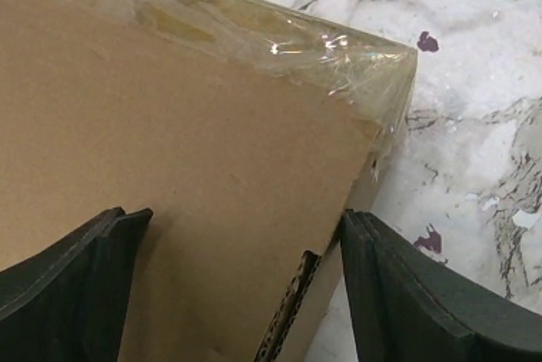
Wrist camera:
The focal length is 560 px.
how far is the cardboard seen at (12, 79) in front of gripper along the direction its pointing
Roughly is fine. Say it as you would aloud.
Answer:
Forty-eight millimetres
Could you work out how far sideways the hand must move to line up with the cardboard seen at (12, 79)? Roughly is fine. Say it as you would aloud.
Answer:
Left: seventy-two millimetres
